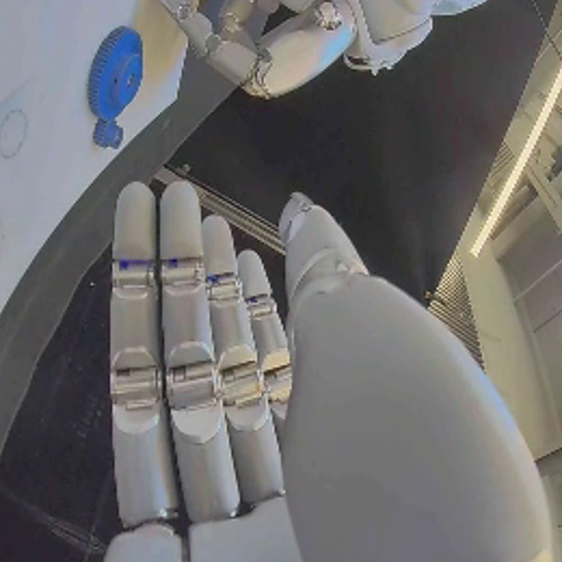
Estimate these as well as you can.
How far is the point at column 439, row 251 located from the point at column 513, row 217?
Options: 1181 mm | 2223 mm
2223 mm
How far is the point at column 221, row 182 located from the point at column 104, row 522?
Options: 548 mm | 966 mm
966 mm
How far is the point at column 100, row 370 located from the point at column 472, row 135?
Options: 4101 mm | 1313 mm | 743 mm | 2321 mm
1313 mm
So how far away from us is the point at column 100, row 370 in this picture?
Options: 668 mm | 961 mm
668 mm
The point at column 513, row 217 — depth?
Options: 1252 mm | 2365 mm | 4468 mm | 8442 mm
2365 mm
